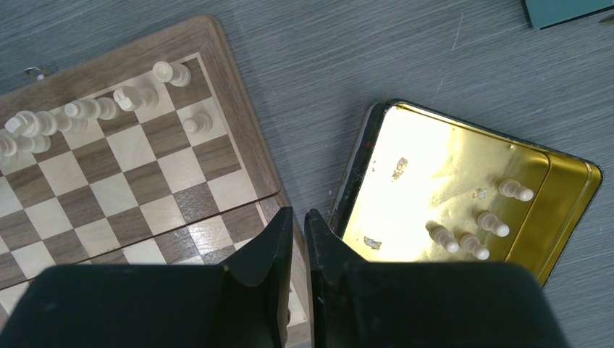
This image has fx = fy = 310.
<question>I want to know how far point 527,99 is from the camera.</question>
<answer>26.2 centimeters</answer>
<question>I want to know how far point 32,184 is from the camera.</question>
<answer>25.2 centimeters</answer>
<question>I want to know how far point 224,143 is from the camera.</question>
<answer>24.5 centimeters</answer>
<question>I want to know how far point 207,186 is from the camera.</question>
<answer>25.2 centimeters</answer>
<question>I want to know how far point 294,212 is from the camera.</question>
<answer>28.5 centimeters</answer>
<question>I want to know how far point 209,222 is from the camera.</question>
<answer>25.9 centimeters</answer>
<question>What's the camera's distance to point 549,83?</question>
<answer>25.9 centimeters</answer>
